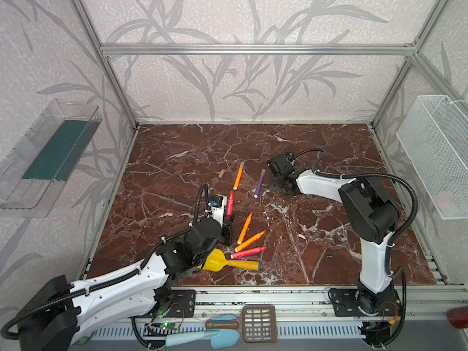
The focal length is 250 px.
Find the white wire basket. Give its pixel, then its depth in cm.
(455, 182), 78.5 cm
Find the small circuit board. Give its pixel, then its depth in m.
(168, 325), 0.718 m
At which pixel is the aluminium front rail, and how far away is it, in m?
(443, 314), 0.740 m
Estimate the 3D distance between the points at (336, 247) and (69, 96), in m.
1.026
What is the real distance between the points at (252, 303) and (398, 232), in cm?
48.0
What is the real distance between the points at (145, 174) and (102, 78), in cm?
42.3
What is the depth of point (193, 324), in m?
0.720
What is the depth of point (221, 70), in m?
1.059
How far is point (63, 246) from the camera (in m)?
0.803
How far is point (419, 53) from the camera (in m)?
0.961
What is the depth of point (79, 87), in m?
0.881
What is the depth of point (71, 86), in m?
0.840
